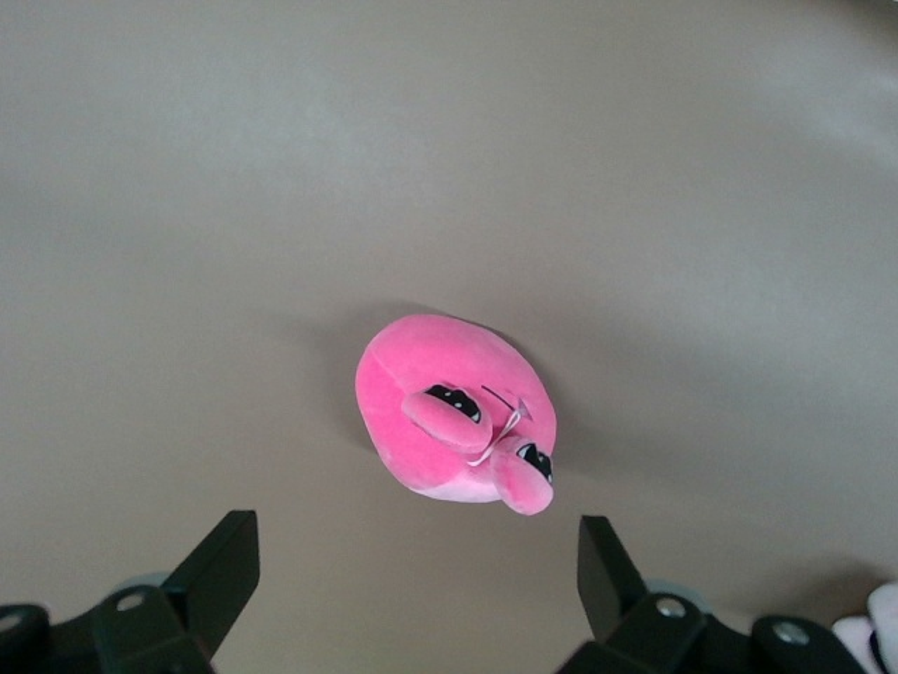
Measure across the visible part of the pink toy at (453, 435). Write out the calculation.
Actual size ≈ 14.6 cm
Endpoints: (442, 499), (473, 325)
Size in pixels = √((473 - 442)² + (499 - 325)²) = 177 px
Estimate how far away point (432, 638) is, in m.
0.593
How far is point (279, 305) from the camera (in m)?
0.519
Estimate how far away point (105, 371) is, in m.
0.537
